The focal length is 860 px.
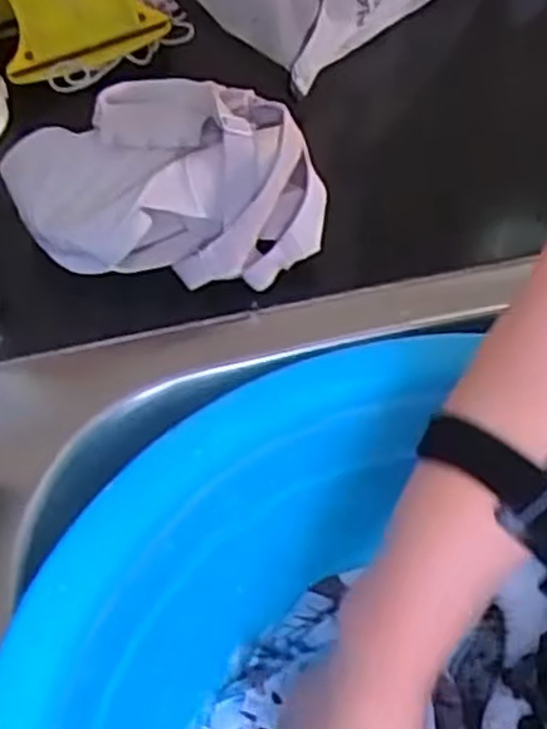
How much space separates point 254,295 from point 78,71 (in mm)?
225

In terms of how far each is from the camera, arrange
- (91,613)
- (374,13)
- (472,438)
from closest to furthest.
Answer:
(472,438), (91,613), (374,13)

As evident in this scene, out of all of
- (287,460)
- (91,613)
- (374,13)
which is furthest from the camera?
(374,13)

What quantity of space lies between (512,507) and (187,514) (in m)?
0.160

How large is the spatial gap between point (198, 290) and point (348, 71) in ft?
0.802

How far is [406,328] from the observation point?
0.471 metres

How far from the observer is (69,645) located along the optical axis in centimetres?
37.7

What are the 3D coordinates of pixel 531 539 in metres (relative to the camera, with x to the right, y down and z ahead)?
(0.102, 0.069, 0.336)

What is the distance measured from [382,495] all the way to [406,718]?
0.136m

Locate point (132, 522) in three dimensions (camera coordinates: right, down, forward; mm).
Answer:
(-66, 74, 399)

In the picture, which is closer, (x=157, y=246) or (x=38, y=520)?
(x=38, y=520)

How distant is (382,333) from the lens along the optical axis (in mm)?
463

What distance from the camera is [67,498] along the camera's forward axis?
16.25 inches

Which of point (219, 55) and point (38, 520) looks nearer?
point (38, 520)

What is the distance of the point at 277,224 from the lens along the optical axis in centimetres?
46.9

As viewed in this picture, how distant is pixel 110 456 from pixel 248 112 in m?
0.195

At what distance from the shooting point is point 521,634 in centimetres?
48.8

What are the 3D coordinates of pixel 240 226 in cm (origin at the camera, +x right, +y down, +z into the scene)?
(-1.7, -7.2, 45.5)

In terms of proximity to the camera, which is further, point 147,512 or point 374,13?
point 374,13

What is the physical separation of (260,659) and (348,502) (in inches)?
4.31

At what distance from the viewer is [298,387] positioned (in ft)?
1.412

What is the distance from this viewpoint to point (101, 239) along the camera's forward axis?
43.6 centimetres

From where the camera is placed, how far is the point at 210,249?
1.500 feet
